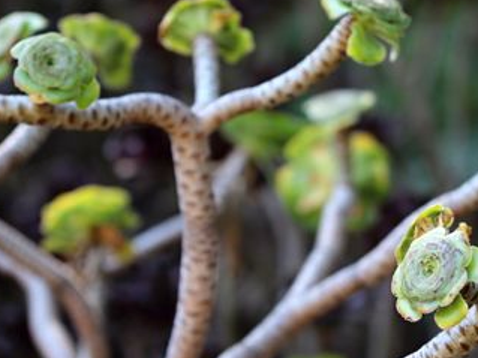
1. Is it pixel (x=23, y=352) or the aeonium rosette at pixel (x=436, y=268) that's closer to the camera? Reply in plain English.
Pretty sure it's the aeonium rosette at pixel (x=436, y=268).
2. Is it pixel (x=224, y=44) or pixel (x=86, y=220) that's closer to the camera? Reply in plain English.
Pretty sure it's pixel (x=224, y=44).
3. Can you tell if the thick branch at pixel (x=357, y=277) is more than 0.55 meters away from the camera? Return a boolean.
True
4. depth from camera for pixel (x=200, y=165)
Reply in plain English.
1.037 meters or so.
